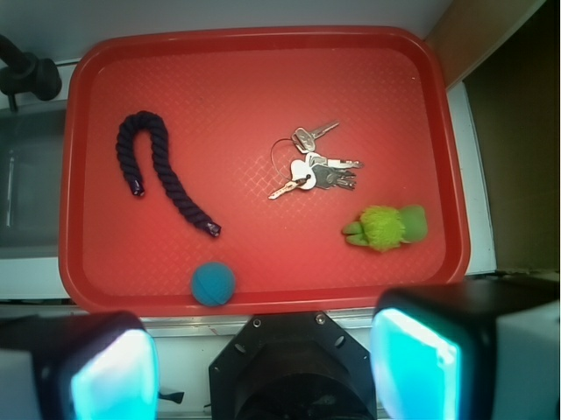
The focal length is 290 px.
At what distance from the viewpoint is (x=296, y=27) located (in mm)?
310

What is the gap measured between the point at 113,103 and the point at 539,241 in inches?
17.89

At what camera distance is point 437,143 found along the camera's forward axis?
0.999ft

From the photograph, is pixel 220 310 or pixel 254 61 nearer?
pixel 220 310

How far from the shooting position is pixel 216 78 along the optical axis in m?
0.315

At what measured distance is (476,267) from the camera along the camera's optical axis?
0.988ft

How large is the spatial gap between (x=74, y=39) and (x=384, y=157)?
37.0cm

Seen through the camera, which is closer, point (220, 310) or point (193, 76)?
point (220, 310)

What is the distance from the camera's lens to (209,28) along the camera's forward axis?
0.308 meters

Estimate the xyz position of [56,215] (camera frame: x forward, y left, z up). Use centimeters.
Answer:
(29.9, 22.6, -0.1)

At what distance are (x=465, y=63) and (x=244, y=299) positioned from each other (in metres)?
0.320

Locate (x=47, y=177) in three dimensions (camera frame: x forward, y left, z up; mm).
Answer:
(303, 241, 41)

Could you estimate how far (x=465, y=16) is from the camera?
252 mm

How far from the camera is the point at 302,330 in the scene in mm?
271

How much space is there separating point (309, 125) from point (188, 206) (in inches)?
6.10

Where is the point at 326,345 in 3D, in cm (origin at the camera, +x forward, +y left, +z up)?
(26.7, -5.6, -12.3)

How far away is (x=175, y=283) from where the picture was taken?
11.45 inches

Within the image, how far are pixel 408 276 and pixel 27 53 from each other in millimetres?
472

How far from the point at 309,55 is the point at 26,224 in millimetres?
366

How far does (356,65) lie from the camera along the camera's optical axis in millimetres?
319
